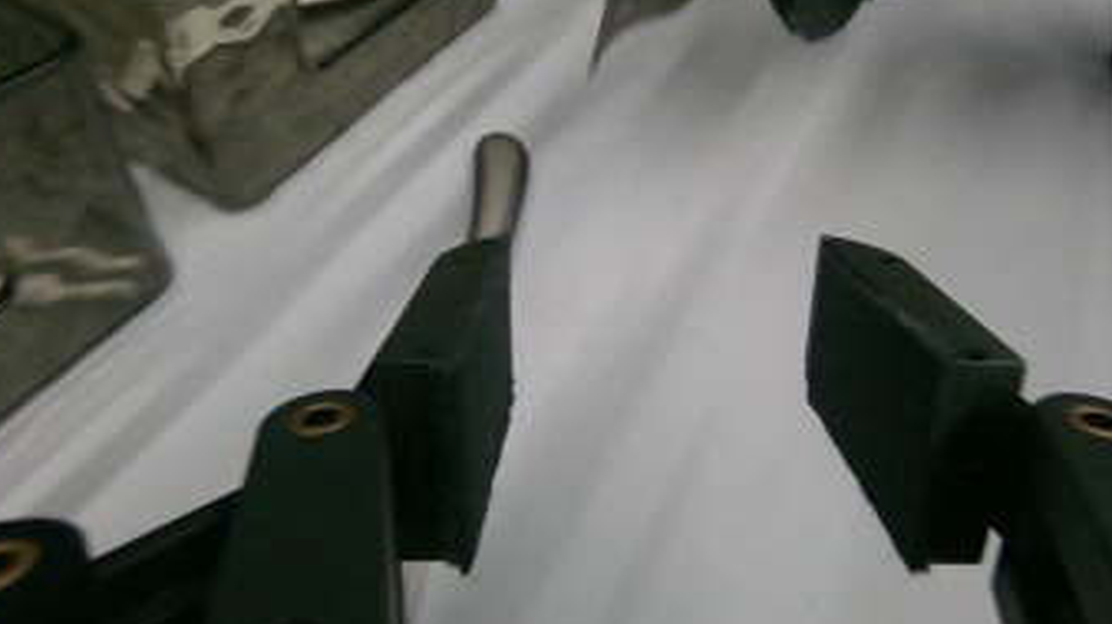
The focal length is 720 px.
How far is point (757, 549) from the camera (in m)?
0.18
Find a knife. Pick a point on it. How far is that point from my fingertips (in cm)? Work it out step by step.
Where the fingertips would meet: at (661, 295), depth ≈ 11.4 cm
Knife: at (496, 183), depth ≈ 23.3 cm
Forward = object depth - fingertip depth = 23.3 - 11.4 = 11.9 cm
Right of the fingertips ≈ -4.3 cm
Down from the fingertips ≈ -2.8 cm
Distance = sqrt(forward^2 + right^2 + down^2) = sqrt(11.9^2 + (-4.3)^2 + (-2.8)^2) = 13.0 cm
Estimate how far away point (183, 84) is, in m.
0.18
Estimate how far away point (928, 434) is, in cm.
7.1
